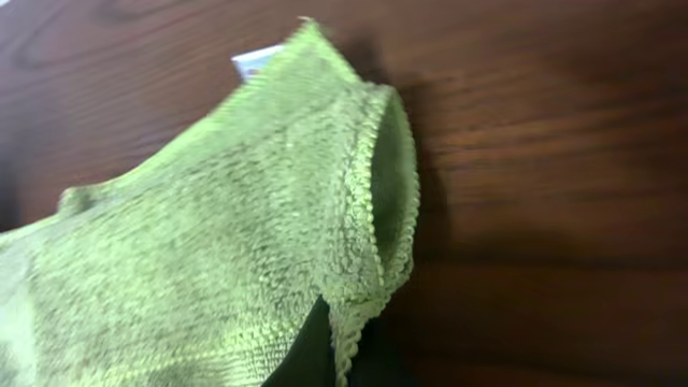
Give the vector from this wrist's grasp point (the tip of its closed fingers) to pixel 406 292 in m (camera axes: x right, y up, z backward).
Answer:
(0.019, 0.006, -0.004)

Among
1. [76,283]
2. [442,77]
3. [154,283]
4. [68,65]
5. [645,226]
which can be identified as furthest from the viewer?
[68,65]

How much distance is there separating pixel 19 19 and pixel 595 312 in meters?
0.482

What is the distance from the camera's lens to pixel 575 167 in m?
0.091

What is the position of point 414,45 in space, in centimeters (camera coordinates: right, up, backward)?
(2.6, 5.2, -12.4)

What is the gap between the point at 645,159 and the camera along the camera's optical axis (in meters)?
0.084

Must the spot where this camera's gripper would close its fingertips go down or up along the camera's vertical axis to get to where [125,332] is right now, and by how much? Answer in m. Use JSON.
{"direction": "down", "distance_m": 0.024}

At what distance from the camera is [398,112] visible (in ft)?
0.342

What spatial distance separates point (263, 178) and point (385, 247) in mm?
55

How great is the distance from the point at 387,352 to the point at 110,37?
0.900 feet

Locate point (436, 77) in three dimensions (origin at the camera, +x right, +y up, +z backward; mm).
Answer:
(32, 38, -116)

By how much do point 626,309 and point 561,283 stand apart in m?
0.013

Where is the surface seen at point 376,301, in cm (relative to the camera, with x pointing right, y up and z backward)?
(0.9, -2.7, -8.4)

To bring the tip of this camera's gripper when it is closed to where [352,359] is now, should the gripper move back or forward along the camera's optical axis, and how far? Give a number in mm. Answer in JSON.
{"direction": "back", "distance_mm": 32}

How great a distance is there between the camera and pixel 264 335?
0.113 meters

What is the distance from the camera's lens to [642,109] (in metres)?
0.088

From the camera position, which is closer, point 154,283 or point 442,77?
point 442,77

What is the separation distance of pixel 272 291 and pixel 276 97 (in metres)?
0.070

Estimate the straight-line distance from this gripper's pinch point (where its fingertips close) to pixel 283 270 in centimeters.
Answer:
2.9

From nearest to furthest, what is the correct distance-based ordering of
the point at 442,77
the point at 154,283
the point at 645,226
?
the point at 645,226 < the point at 442,77 < the point at 154,283

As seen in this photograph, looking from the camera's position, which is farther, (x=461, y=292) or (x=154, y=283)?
(x=154, y=283)

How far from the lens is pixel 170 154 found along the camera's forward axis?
0.510ft

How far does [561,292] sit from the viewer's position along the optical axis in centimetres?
8.3

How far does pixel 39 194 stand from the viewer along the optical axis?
0.686ft

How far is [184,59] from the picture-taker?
186 millimetres

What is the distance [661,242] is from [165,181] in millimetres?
168

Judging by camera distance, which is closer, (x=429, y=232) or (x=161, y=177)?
(x=429, y=232)
